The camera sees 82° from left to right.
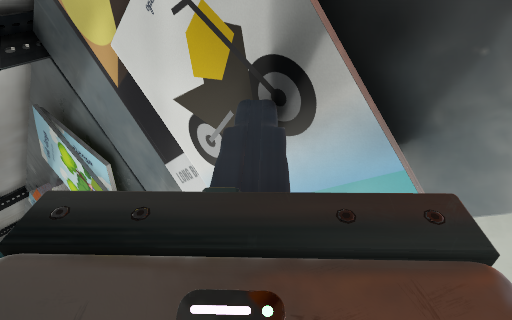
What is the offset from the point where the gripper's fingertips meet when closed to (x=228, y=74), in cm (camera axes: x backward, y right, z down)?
(-0.4, -1.6, -2.4)

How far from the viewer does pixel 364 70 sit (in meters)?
0.165

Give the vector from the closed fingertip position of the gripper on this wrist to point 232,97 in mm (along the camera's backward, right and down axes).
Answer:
(-12, -15, -13)

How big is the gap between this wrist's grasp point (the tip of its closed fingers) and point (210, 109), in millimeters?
43

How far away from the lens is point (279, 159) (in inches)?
4.39

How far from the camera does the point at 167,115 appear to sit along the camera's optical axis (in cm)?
22.6

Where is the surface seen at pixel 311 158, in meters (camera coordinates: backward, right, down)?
(-0.159, 0.030, -0.001)

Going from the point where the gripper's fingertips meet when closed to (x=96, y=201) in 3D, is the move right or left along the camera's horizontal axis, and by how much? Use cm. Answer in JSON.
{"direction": "left", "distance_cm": 4.3}

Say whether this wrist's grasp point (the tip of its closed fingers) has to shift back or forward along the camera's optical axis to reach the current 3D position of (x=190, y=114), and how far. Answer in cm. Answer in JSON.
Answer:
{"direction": "forward", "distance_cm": 4.5}

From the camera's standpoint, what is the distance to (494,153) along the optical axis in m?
0.146

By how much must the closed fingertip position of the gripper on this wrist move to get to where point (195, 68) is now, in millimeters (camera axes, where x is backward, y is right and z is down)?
(-19, -38, -32)

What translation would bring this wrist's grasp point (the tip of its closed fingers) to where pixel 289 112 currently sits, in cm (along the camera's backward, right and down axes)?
(0.9, 1.7, -0.1)

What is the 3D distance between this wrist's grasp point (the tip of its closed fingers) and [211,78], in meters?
0.039

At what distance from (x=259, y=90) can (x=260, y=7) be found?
40 mm

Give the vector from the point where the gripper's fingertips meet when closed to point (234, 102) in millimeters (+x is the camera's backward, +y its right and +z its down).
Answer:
(-13, -13, -10)

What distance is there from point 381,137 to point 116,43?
0.196 m

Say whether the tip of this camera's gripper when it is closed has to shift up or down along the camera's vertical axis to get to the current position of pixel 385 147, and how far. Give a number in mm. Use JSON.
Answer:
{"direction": "down", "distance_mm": 19}

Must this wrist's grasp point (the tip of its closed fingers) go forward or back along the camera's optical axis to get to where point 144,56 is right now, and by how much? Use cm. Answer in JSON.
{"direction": "forward", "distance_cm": 4.4}

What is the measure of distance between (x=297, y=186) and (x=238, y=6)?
0.101 meters

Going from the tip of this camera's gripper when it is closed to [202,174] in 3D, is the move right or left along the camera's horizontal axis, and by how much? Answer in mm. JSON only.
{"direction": "left", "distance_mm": 44}
